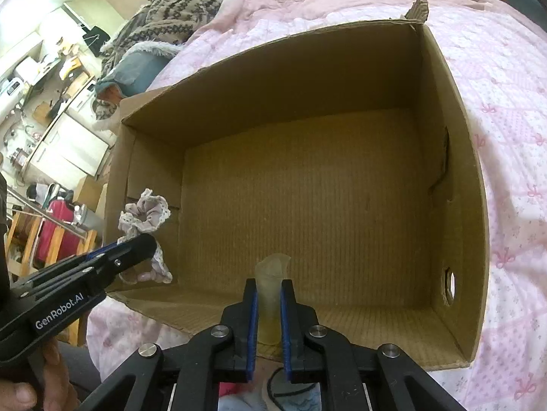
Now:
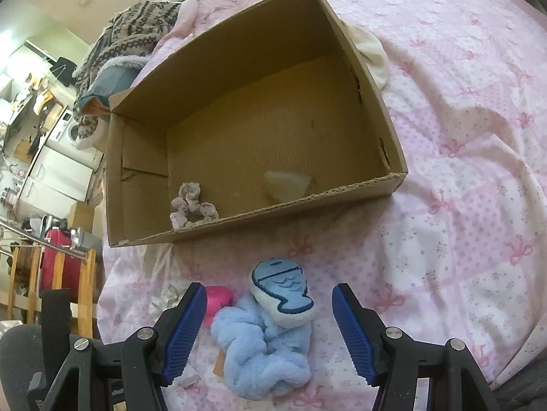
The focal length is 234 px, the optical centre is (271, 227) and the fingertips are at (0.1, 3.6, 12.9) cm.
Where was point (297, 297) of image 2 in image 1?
out of view
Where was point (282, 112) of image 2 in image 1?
[331, 173]
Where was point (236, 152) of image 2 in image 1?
[265, 208]
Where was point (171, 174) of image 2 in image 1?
[183, 206]
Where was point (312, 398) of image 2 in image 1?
out of view
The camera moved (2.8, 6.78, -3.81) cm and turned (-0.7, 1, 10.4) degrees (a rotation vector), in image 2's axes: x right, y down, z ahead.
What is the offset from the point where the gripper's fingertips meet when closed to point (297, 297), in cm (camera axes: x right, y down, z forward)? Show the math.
In image 1: out of view, so can't triangulate
Depth by eye ~ 14.6 cm
Right of the camera ~ 1.7 cm
Down from the camera ~ 4.5 cm
Offset = (right, down, depth) - fingertips = (1.7, 4.5, 14.6) - (0.1, 3.6, 12.9) = (1.6, 0.9, 1.7) cm
Between the fingers? maybe
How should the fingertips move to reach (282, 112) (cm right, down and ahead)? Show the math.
In image 1: (331, 173)
Lens distortion: too large to triangulate
Depth by eye ~ 23.2 cm
Right of the camera ~ 1.3 cm
Down from the camera ~ -12.5 cm
Offset = (right, down, depth) - fingertips = (1.3, -12.5, 23.2) - (0.1, 3.6, 12.9) = (1.2, -16.1, 10.3) cm
Between the fingers? no
